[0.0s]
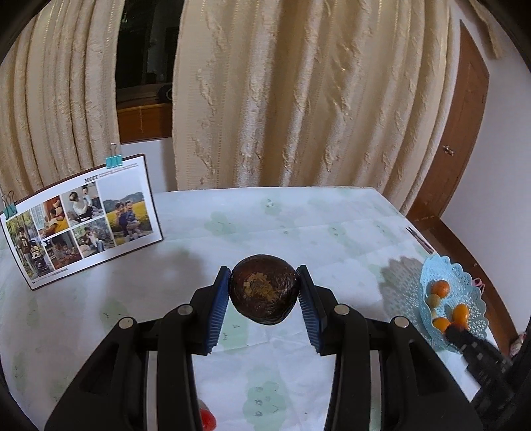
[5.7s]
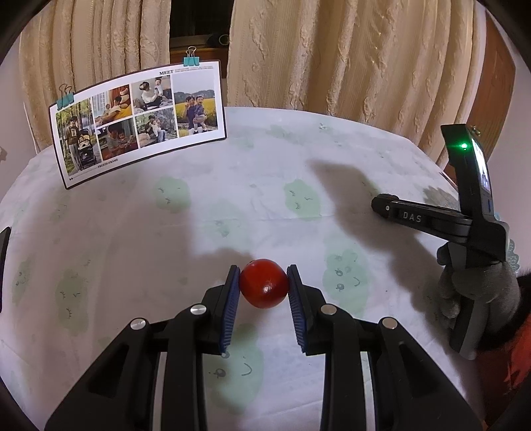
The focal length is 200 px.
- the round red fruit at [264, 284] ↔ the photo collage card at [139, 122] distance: 29 centimeters
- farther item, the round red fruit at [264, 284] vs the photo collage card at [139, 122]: the photo collage card
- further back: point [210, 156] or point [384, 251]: point [210, 156]
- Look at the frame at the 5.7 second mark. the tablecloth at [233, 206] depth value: 22 centimeters
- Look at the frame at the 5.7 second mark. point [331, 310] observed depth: 7 centimeters
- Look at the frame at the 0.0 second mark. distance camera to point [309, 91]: 57 centimeters
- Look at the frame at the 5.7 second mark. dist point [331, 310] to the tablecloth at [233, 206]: 17 centimeters
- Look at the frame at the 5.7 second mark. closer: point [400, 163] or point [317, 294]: point [317, 294]
